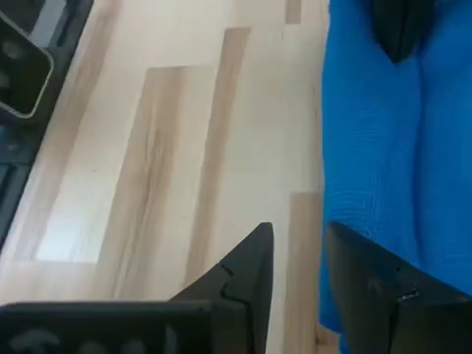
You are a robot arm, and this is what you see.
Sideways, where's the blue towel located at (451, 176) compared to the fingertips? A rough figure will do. right: 6 centimeters
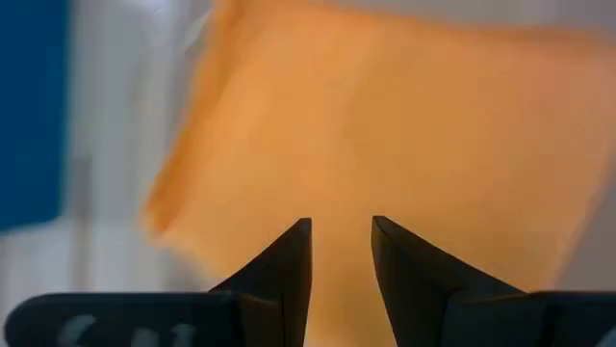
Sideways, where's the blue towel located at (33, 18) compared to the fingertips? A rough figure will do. left: 23 centimeters
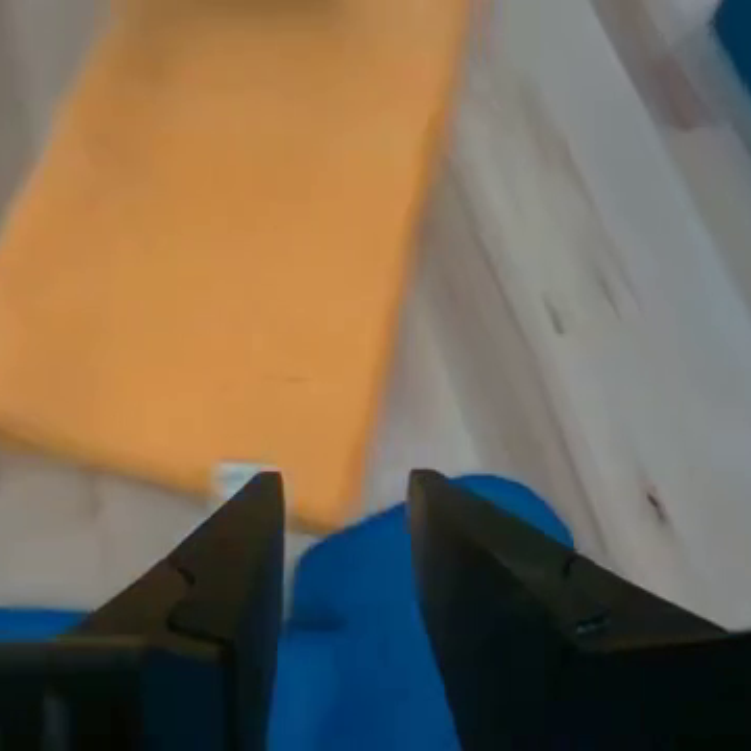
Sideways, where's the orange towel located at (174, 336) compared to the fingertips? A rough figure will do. left: 5 centimeters
